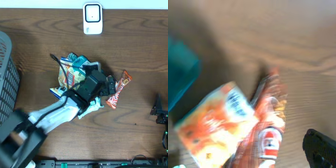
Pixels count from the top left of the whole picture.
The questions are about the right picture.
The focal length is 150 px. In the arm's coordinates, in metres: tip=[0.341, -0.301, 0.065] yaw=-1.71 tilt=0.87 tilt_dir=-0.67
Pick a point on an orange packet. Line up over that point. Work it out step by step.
Orange packet: at (219, 123)
Spot straight below the gripper: (203, 134)
Offset right in the image ≈ 0.014 m
Offset up in the image ≈ 0.010 m
Image right, in the arm's axes = (cos(yaw), sin(yaw)) = (cos(-1.71), sin(-1.71)) = (-0.139, -0.990)
Image up, in the arm's axes = (-sin(yaw), cos(yaw)) = (0.990, -0.139)
Move = offset right × image right + offset up × image up = 0.014 × (-0.139, -0.990) + 0.010 × (0.990, -0.139) = (0.008, -0.015) m
Goal = tip + move = (0.341, -0.301) + (0.008, -0.015) = (0.349, -0.316) m
Distance to move = √(0.008² + (-0.015)²) = 0.017 m
Lined up to begin with (within 0.02 m)? 0.017 < 0.02, so yes
